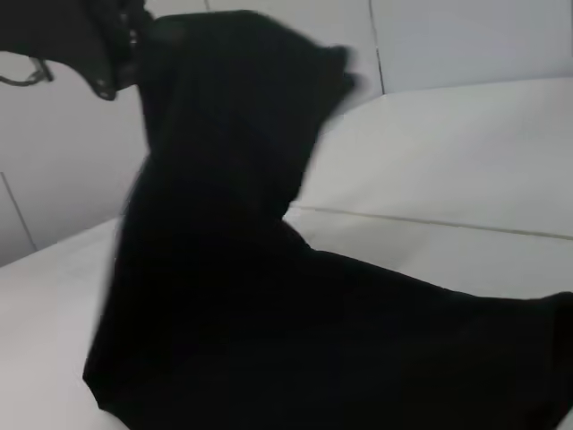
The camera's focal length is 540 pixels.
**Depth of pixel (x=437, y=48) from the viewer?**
approx. 44.2 inches

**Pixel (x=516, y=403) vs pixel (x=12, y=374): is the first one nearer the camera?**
yes

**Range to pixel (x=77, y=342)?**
approx. 18.6 inches

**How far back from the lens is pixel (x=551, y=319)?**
approx. 12.7 inches

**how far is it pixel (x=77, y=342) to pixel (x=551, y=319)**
approx. 14.7 inches

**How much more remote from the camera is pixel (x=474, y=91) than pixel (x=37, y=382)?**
approx. 24.7 inches

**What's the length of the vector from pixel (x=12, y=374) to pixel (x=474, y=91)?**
approx. 36.1 inches

